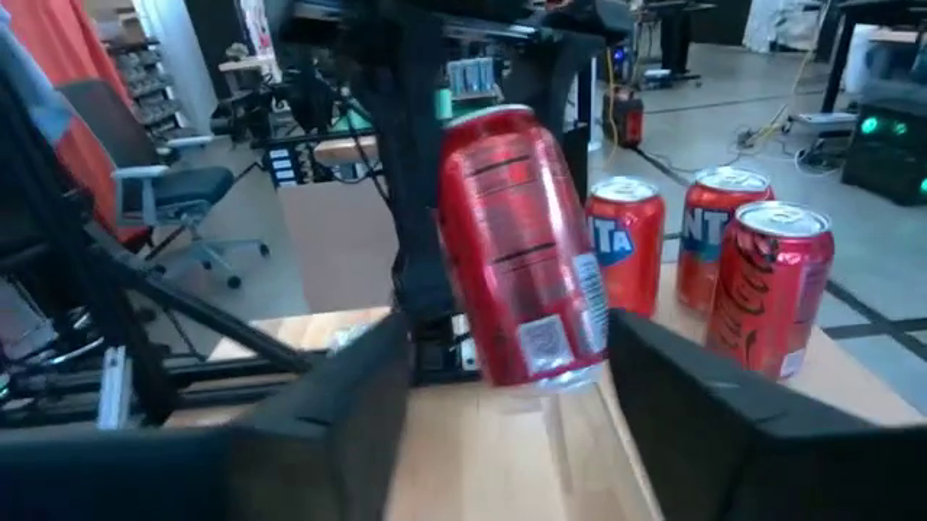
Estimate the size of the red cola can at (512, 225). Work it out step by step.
Physical size ~ 12.1 cm
Endpoints: (481, 110), (556, 384)
Apparent size = sqrt((556 - 481)**2 + (384 - 110)**2) = 284 px
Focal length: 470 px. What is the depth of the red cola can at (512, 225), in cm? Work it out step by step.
Distance = focal length * physical size / apparent size = 470 * 12.1 / 284 = 20.0 cm
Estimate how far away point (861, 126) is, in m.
2.88
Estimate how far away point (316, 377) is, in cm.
7.3
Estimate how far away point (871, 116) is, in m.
2.82
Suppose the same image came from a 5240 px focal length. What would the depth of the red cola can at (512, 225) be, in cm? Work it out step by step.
Distance = focal length * physical size / apparent size = 5240 * 12.1 / 284 = 223.3 cm
